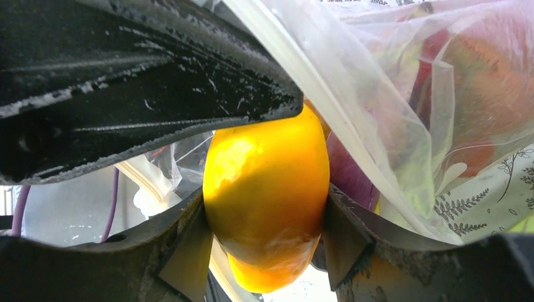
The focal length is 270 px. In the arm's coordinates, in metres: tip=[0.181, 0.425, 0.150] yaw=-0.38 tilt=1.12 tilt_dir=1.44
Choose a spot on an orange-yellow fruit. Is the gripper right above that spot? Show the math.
Orange-yellow fruit: at (267, 167)
Going straight down, the gripper lands at: (268, 187)
Gap right in the picture: about 0.025 m
Gap up in the picture: about 0.004 m
Picture right, in the arm's axes = (cos(yaw), sin(yaw)) = (cos(-0.38), sin(-0.38)) = (0.929, -0.371)
Picture up, in the arm's axes = (-sin(yaw), cos(yaw)) = (0.371, 0.929)
Move = gap right * picture right + gap up * picture up = 0.025 * (0.929, -0.371) + 0.004 * (0.371, 0.929) = (0.025, -0.006) m
Goal = tip + move = (0.181, 0.425) + (0.025, -0.006) = (0.206, 0.419) m
Length of the move = sqrt(0.025^2 + (-0.006)^2) = 0.026 m
Lined up (within 0.02 m)? 0.026 >= 0.02, so no
